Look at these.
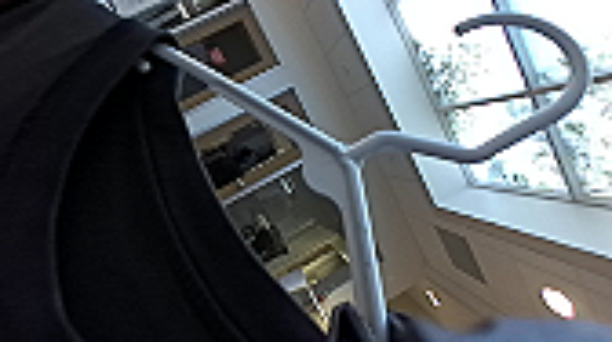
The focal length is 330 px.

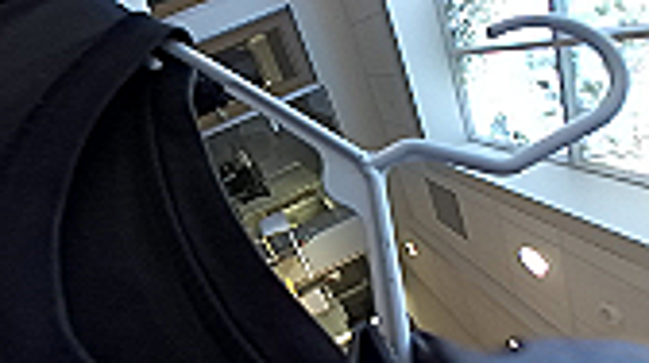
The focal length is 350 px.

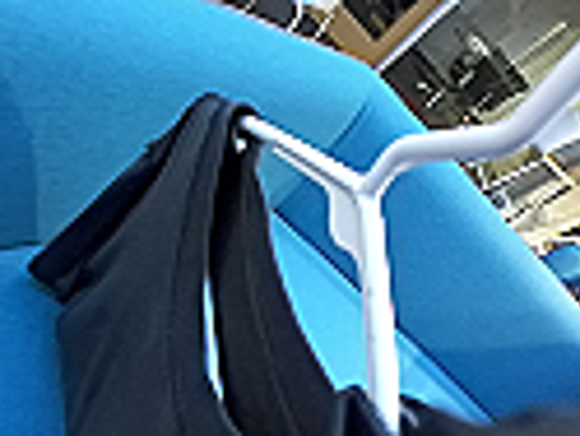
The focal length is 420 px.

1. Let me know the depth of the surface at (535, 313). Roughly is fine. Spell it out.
three feet
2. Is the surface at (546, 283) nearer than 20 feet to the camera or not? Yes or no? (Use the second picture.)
yes
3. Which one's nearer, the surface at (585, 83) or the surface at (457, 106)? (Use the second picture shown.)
the surface at (585, 83)
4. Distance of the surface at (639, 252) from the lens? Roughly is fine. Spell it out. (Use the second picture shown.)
six feet
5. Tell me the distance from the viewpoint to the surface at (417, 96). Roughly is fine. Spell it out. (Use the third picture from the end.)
twelve feet
